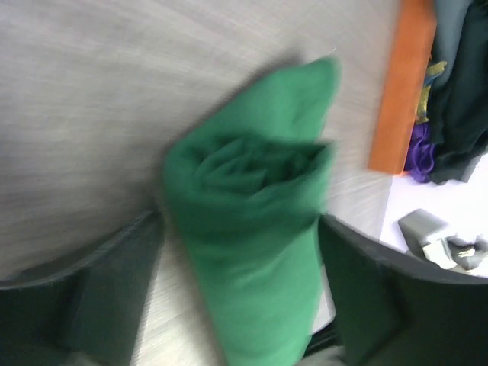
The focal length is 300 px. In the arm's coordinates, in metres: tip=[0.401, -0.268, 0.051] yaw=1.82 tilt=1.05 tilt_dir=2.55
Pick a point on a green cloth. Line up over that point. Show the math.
Green cloth: at (245, 179)
Going straight down, the gripper lands at: (237, 221)
Gap right in the picture ≈ 0.006 m
Gap up in the picture ≈ 0.020 m
Picture right, in the arm's axes = (cos(yaw), sin(yaw)) = (cos(1.82), sin(1.82)) = (-0.247, 0.969)
Picture up, in the arm's axes = (-sin(yaw), cos(yaw)) = (-0.969, -0.247)
Move = gap right · picture right + gap up · picture up = 0.006 · (-0.247, 0.969) + 0.020 · (-0.969, -0.247) = (-0.021, 0.001) m
New position = tip + move = (0.401, -0.268) + (-0.021, 0.001) = (0.380, -0.267) m
Length of the move = √((-0.021)² + 0.001²) = 0.021 m
Lined up already (within 0.02 m)? 0.021 ≥ 0.02, so no
